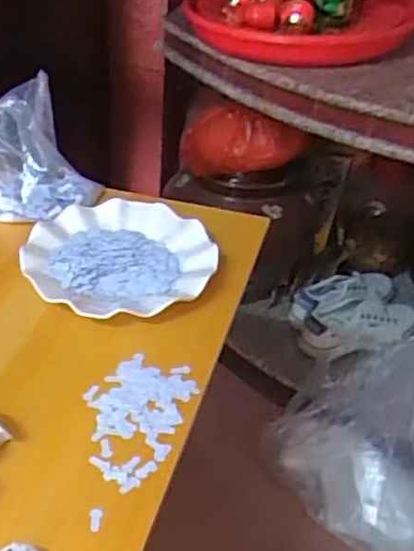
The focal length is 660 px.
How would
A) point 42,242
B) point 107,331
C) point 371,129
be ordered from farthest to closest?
point 371,129 > point 42,242 > point 107,331

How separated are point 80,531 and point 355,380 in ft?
2.38

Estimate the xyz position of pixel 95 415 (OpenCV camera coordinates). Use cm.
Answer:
(-8.7, 10.9, 49.4)

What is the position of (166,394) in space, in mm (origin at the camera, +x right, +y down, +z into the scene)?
(-33, 95, 515)

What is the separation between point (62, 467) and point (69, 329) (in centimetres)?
14.7

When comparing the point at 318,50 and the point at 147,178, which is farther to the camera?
the point at 147,178

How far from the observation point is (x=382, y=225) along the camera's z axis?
1.43 m

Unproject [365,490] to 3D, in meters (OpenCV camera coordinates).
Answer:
(0.243, 0.339, 1.053)

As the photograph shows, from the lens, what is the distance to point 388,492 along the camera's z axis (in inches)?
41.02

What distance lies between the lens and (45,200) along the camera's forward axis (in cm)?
71.5

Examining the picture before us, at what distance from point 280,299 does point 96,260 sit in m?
0.78

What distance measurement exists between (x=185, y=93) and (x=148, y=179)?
0.763ft

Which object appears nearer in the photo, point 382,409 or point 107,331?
point 107,331

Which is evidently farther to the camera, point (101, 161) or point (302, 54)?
point (101, 161)

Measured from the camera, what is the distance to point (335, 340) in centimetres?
124.5

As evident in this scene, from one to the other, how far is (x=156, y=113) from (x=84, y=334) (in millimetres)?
929

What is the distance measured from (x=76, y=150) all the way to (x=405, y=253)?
747 mm

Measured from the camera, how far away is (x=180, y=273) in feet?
2.08

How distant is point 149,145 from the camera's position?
147.1 cm

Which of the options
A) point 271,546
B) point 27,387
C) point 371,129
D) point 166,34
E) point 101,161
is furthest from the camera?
point 101,161

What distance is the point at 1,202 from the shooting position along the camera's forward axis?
0.68m

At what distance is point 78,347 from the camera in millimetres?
551

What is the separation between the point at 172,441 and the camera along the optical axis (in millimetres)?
481
